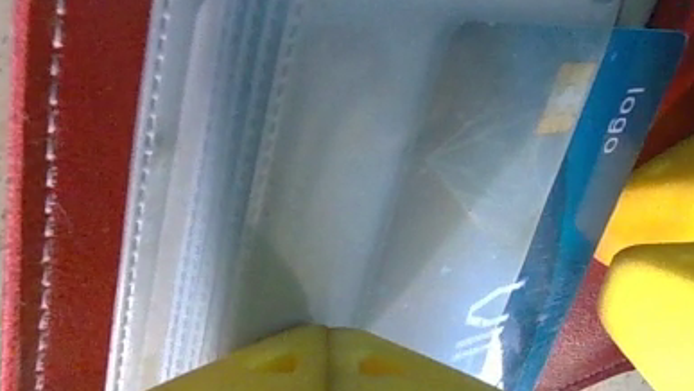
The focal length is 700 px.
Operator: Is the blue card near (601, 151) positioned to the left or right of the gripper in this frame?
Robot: right
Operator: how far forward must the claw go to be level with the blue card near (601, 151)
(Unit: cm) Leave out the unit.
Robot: 2.8
